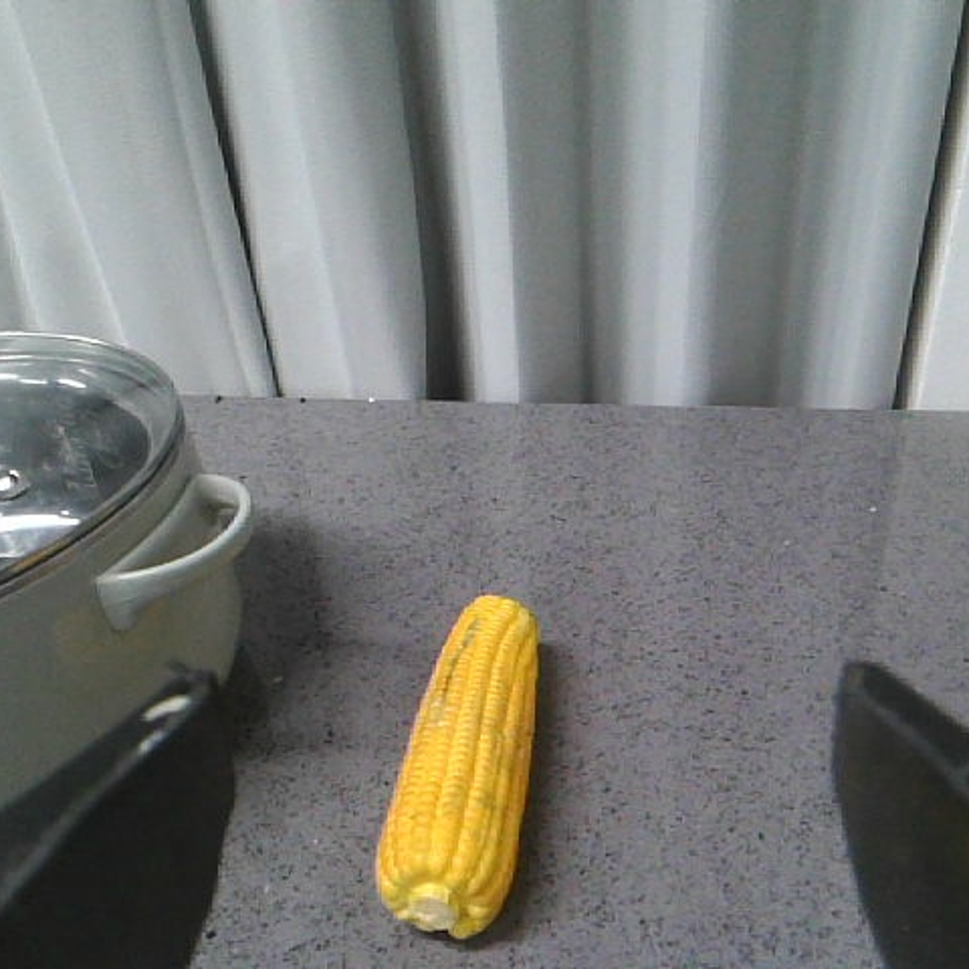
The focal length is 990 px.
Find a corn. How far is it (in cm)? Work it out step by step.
Location: (467, 758)
Opposite edges: (406, 749), (529, 780)
Size in the image = sqrt((529 - 406)**2 + (780 - 749)**2) = 127 px
Actual size ~ 5.0 cm
Depth = focal length * actual size / size in the image = 990 * 5.0 / 127 = 39.0 cm
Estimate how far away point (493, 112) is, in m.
0.63
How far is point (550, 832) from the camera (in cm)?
40.1
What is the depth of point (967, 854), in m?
0.08
